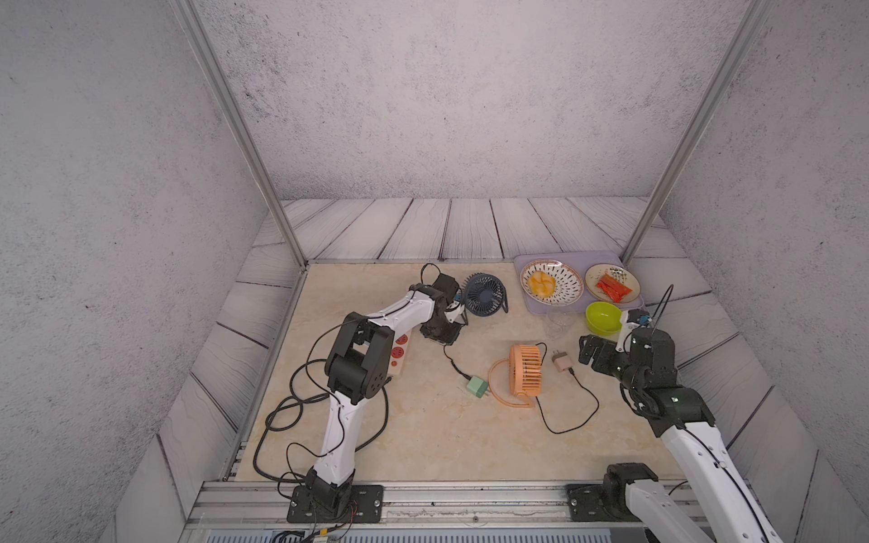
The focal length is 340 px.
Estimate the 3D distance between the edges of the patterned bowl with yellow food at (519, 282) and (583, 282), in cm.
21.0
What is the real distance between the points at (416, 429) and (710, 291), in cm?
83.1
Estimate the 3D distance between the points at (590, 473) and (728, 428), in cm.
36.0
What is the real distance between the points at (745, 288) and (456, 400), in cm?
72.9
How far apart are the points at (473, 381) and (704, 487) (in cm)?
53.4
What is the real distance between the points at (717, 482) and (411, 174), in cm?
94.1
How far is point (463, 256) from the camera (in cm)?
126.7
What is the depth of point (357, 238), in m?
1.19
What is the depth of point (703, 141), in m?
0.89
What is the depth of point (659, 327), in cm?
108.9
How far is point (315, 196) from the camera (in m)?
1.07
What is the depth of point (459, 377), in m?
0.94
